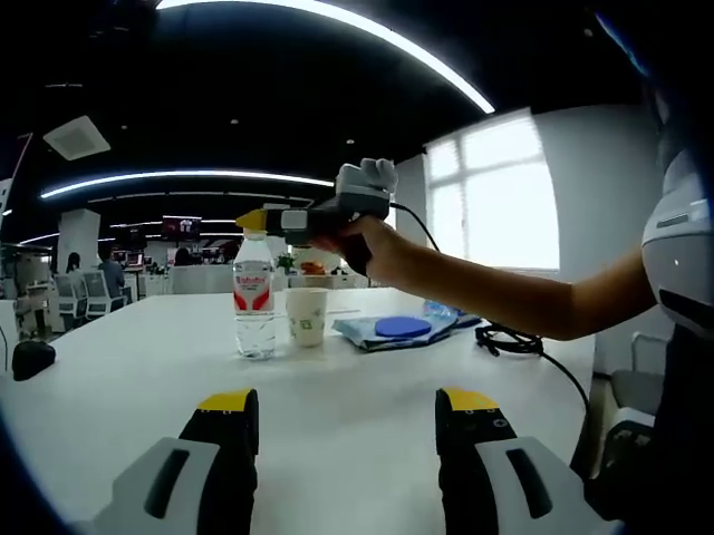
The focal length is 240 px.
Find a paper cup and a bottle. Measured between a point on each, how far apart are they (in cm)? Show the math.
Paper cup: pixel (307, 315), depth: about 34.6 cm
Bottle: pixel (254, 298), depth: about 28.0 cm
Gap across the image: about 6.3 cm
Depth gap = 34.6 - 28.0 = 6.6 cm
Straight-line distance = sqrt(gap across the image^2 + depth gap^2) = sqrt(6.3^2 + 6.6^2) = 9.1 cm
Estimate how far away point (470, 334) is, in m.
0.406
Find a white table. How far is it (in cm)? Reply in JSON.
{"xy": [334, 412], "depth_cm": 18.0}
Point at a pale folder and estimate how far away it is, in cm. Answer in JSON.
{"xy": [357, 330], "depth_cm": 38.6}
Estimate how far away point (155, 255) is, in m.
3.441
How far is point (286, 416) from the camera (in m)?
0.169
